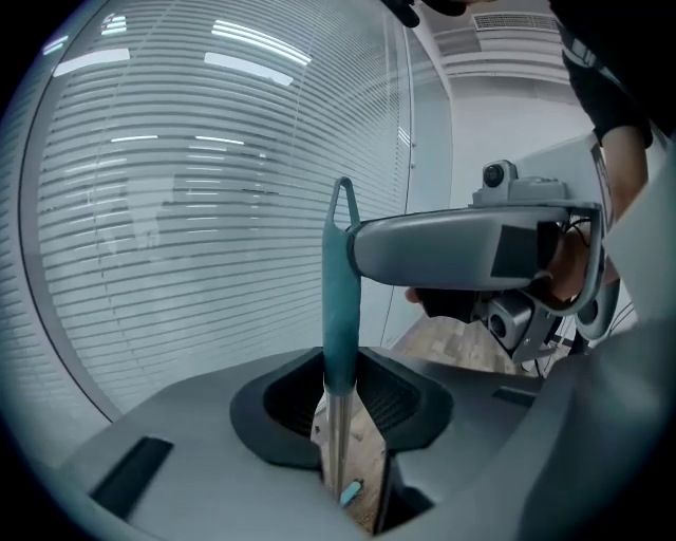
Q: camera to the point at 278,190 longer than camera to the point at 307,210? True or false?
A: False.
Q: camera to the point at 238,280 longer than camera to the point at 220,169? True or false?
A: True.
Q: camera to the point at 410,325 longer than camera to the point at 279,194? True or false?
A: True.
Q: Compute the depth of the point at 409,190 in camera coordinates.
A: About 66.2 cm.
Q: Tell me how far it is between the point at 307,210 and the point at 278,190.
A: About 8.2 cm.
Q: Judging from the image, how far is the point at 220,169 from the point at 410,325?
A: About 146.7 cm.
